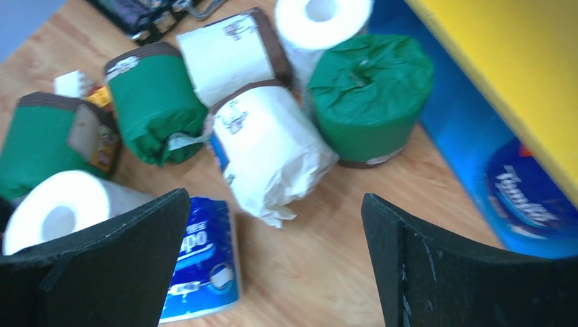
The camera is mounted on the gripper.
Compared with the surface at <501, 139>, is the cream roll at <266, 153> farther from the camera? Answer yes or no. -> no
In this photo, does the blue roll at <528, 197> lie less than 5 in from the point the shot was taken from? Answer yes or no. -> no
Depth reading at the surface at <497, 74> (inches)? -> 9.6
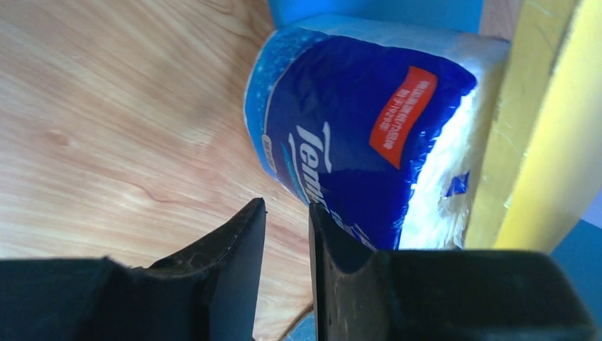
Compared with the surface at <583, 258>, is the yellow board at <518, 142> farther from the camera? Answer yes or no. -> no
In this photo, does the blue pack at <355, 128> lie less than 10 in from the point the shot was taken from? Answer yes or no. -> yes
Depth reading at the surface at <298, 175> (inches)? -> 5.8
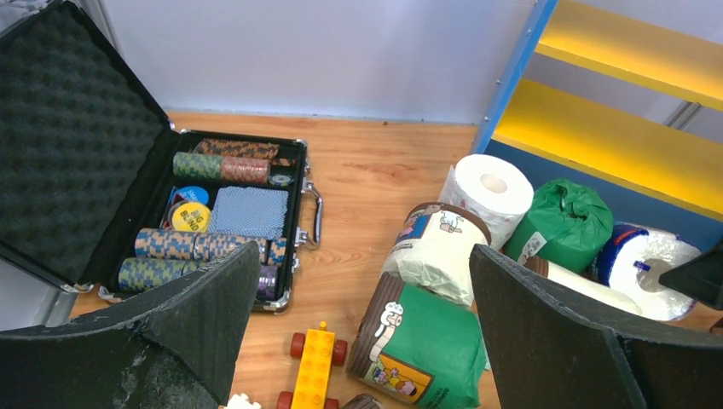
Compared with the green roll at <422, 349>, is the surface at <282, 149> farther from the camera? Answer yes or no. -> yes
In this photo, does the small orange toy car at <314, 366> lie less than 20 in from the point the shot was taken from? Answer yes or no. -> yes
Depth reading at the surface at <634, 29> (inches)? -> 19.7
